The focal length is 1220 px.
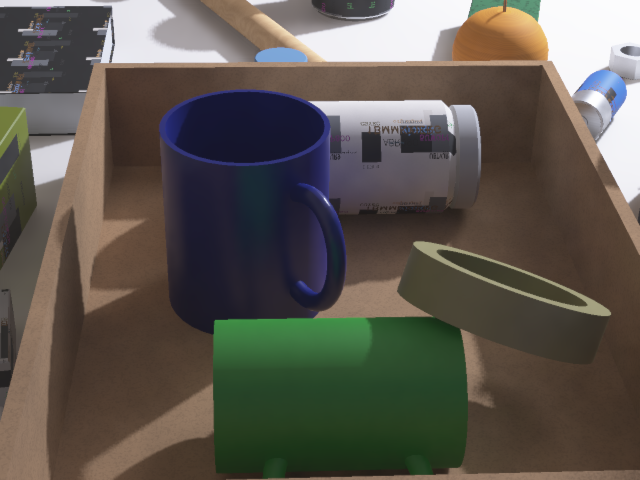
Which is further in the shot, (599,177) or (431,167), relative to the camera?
(431,167)

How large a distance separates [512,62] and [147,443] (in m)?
0.369

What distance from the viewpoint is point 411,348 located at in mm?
538

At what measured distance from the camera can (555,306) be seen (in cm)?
53.6

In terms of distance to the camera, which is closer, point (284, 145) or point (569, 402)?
point (569, 402)

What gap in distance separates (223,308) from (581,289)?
0.210 meters

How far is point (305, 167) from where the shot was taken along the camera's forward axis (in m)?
0.617

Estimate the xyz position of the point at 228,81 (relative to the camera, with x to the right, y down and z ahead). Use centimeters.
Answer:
(-6.0, -10.3, 79.2)

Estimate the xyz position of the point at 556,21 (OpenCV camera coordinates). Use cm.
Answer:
(20.7, -19.1, 106.5)

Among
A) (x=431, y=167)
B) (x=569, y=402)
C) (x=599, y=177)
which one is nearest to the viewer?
(x=569, y=402)

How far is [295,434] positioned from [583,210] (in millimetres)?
258

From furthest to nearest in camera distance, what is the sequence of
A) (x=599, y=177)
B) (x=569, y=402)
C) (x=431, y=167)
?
(x=431, y=167), (x=599, y=177), (x=569, y=402)

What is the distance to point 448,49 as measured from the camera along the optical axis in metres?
1.008

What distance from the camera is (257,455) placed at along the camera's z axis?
1.756ft

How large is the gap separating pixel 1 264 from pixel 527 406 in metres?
0.317

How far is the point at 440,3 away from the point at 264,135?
460 millimetres

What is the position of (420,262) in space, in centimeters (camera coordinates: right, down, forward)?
(4.7, 1.0, 56.3)

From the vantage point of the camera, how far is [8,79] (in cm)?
86.3

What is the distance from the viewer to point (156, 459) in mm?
575

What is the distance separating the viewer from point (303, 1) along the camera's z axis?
1.097 meters

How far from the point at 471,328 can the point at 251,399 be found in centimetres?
10.2

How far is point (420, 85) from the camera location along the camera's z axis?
80.0 centimetres
